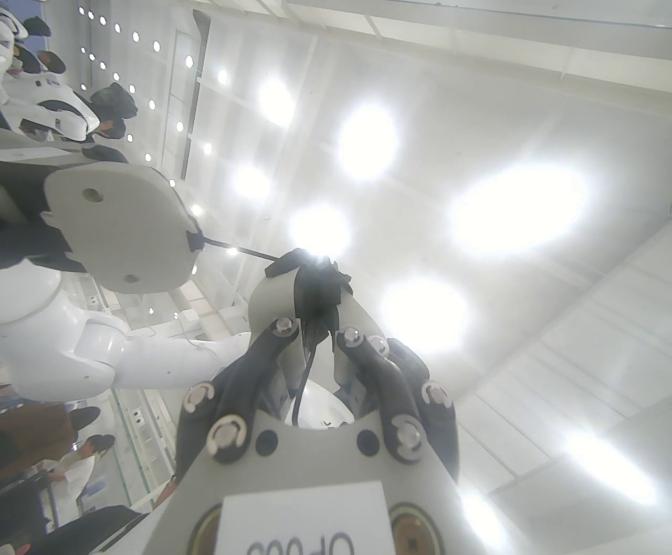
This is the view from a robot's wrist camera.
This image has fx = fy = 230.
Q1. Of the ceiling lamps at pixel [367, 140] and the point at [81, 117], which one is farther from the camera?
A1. ceiling lamps at pixel [367, 140]

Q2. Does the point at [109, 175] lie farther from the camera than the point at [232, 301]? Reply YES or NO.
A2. NO

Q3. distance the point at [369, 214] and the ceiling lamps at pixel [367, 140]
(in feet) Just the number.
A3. 3.9

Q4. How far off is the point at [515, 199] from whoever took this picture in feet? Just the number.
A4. 11.2

